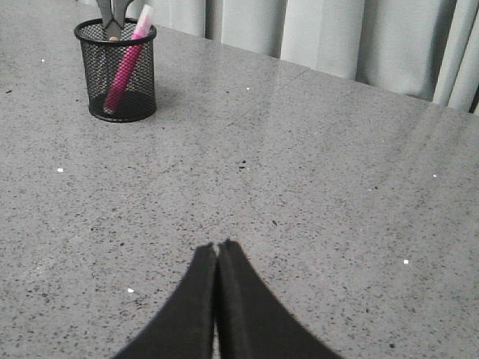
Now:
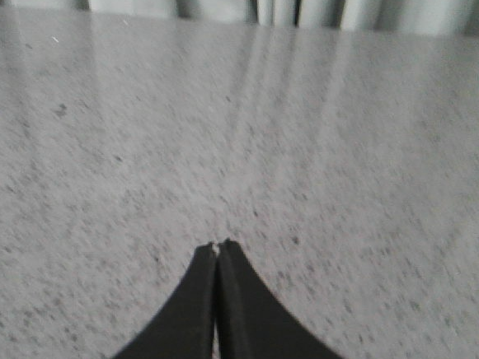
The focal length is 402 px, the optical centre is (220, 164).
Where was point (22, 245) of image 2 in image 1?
hidden
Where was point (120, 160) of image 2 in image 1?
[275, 224]
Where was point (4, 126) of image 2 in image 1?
[202, 169]
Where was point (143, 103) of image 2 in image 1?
[303, 172]
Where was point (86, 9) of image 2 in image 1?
[276, 55]
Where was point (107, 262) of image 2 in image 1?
hidden
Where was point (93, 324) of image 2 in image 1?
hidden
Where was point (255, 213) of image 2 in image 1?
[369, 309]
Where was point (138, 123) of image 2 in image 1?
[295, 192]
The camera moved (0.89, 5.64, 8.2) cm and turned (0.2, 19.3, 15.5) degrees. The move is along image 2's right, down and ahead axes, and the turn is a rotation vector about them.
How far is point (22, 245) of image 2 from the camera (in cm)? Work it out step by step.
Match in image 1: hidden, so can't triangulate
Depth: about 19.8 cm
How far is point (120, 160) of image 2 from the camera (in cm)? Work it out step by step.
Match in image 1: (275, 224)
Lens distortion: small
Without the rotation = (275, 224) rotated by (-0.2, -19.3, -15.5) degrees = (154, 227)
Parallax in y = 227 - 160 = 67 px
Pixels from centre = 227 - 164 = 63 px
Depth = (focal length * move down - pixels from centre * move ahead) / parallax = (402 * 5.64 - 63 * 8.2) / 67 = (2267.28 - 516.6) / 67 = 1750.68 / 67 = 26.1 cm
